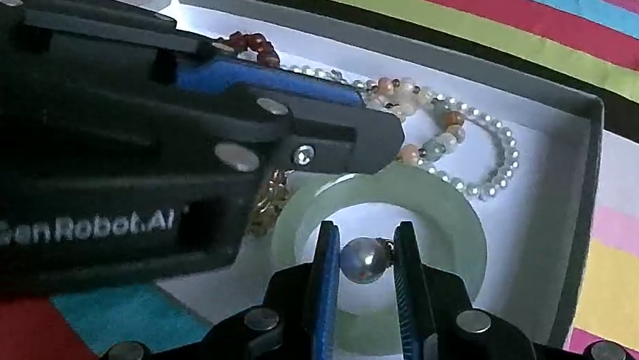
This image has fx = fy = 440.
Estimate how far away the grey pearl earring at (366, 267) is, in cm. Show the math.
True size: about 1.3 cm
Edges: (366, 237), (366, 284)
Apparent size = 284 - 237 = 47 px
Depth = focal length * true size / apparent size = 440 * 1.3 / 47 = 12.2 cm
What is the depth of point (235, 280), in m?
0.156
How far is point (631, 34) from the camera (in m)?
0.329
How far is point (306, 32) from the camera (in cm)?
26.1
